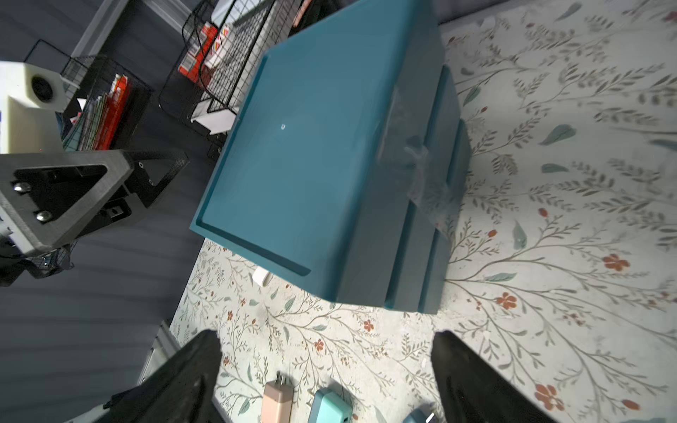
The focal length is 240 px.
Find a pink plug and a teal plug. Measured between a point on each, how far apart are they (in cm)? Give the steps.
Pink plug: pixel (277, 401), depth ≈ 33.8 cm
Teal plug: pixel (329, 406), depth ≈ 29.3 cm
Offset across the image ≈ 8.0 cm
Depth offset = 33.8 - 29.3 = 4.5 cm
Straight-line distance = √(offset across the image² + depth offset²) = √(8.0² + 4.5²) = 9.2 cm
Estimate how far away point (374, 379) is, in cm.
29.7
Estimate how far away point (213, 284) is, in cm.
58.4
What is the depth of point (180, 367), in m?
0.069
